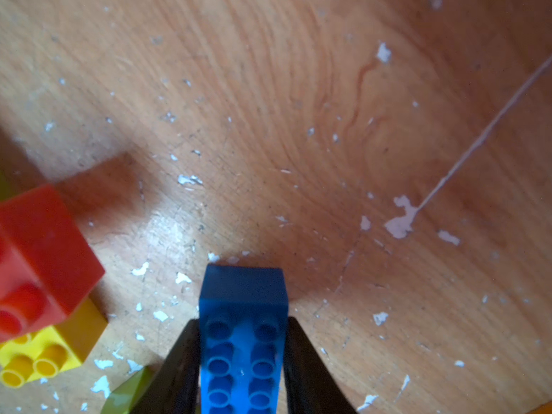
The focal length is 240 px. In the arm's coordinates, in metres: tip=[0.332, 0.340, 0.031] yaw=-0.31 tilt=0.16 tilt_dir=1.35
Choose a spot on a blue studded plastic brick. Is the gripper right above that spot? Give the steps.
Blue studded plastic brick: pixel (243, 297)
Going straight down, the gripper lands at: (244, 332)
Gap right in the image ≈ 0.000 m
Gap up in the image ≈ 0.019 m
Image right, in the arm's axes = (cos(yaw), sin(yaw)) = (cos(-0.31), sin(-0.31)) = (0.952, -0.305)
Image up, in the arm's axes = (-sin(yaw), cos(yaw)) = (0.305, 0.952)
Move = gap right × image right + gap up × image up = 0.000 × (0.952, -0.305) + 0.019 × (0.305, 0.952) = (0.006, 0.018) m
Target = tip + move = (0.332, 0.340) + (0.006, 0.018) = (0.338, 0.358) m
Length of the move = √(0.006² + 0.018²) = 0.019 m
Lined up (within 0.02 m)? 0.019 < 0.02, so yes
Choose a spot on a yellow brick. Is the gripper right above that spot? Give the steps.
Yellow brick: pixel (50, 349)
Going straight down, the gripper lands at: (244, 332)
Gap right in the image ≈ -0.074 m
Gap up in the image ≈ -0.004 m
Image right, in the arm's axes = (cos(yaw), sin(yaw)) = (cos(-0.31), sin(-0.31)) = (0.952, -0.305)
Image up, in the arm's axes = (-sin(yaw), cos(yaw)) = (0.305, 0.952)
Move = gap right × image right + gap up × image up = -0.074 × (0.952, -0.305) + (-0.004) × (0.305, 0.952) = (-0.072, 0.019) m
Target = tip + move = (0.332, 0.340) + (-0.072, 0.019) = (0.260, 0.359) m
Length of the move = √((-0.072)² + 0.019²) = 0.074 m
Lined up (within 0.02 m)? 0.074 ≥ 0.02, so no
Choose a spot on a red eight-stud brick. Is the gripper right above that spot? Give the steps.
Red eight-stud brick: pixel (2, 269)
Going straight down, the gripper lands at: (244, 332)
Gap right in the image ≈ -0.059 m
Gap up in the image ≈ 0.043 m
Image right, in the arm's axes = (cos(yaw), sin(yaw)) = (cos(-0.31), sin(-0.31)) = (0.952, -0.305)
Image up, in the arm's axes = (-sin(yaw), cos(yaw)) = (0.305, 0.952)
Move = gap right × image right + gap up × image up = -0.059 × (0.952, -0.305) + 0.043 × (0.305, 0.952) = (-0.043, 0.059) m
Target = tip + move = (0.332, 0.340) + (-0.043, 0.059) = (0.289, 0.399) m
Length of the move = √((-0.043)² + 0.059²) = 0.073 m
Lined up (within 0.02 m)? 0.073 ≥ 0.02, so no
